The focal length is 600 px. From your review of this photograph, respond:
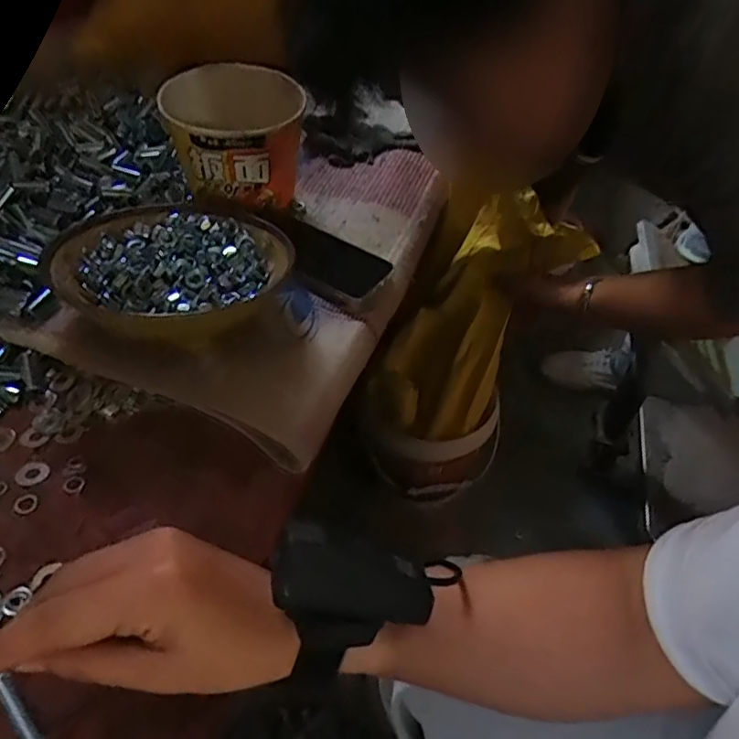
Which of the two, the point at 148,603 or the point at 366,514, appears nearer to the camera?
the point at 148,603

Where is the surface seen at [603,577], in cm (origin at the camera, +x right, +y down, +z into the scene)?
(12.1, 10.8, 31.2)

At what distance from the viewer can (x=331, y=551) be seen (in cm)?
24.7

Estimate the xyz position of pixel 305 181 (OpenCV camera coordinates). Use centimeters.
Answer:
(-7.6, -22.5, 72.3)

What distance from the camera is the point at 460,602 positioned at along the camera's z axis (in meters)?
0.29

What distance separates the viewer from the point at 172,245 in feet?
1.73

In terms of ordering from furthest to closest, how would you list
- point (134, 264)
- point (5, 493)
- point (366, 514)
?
1. point (366, 514)
2. point (134, 264)
3. point (5, 493)

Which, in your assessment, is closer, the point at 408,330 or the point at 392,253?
the point at 392,253

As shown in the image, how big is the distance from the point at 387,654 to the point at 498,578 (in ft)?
0.24

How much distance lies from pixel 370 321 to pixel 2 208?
0.36m

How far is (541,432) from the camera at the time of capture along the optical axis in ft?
3.19

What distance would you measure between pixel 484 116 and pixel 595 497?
652mm

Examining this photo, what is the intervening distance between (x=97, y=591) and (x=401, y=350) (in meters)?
0.61

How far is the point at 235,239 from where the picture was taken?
21.52 inches

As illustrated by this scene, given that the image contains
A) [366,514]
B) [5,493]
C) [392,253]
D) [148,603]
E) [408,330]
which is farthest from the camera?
[366,514]

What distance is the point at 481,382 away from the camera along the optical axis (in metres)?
0.82

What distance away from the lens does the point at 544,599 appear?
31.2 cm

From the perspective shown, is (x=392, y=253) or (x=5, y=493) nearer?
(x=5, y=493)

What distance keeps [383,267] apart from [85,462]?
326 millimetres

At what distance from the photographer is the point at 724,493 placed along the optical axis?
0.91 metres

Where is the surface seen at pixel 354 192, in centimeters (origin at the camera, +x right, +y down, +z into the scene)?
(-1.8, -20.5, 70.0)

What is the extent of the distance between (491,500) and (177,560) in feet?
2.44

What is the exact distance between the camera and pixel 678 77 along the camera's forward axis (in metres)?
0.34
